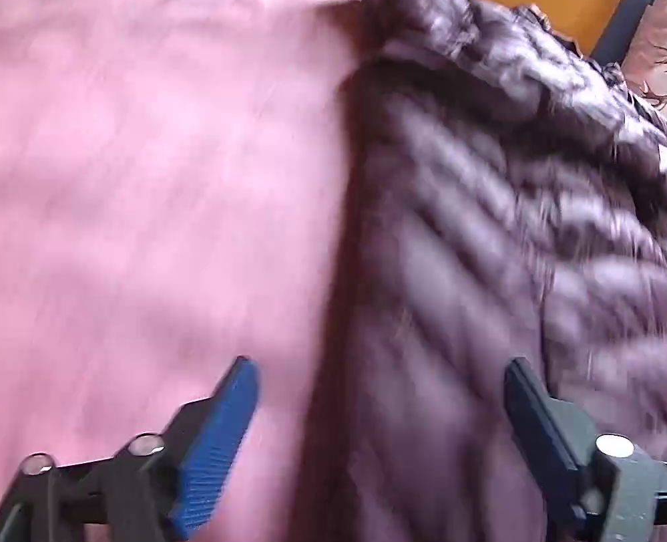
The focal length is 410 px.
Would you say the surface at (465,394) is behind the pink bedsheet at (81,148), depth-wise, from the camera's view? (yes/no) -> no
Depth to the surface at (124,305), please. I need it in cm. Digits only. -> 13.0
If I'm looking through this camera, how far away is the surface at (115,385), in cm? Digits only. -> 11.6
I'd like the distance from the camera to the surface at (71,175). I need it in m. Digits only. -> 0.148
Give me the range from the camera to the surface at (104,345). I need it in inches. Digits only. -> 4.8
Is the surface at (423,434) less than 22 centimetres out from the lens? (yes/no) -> yes
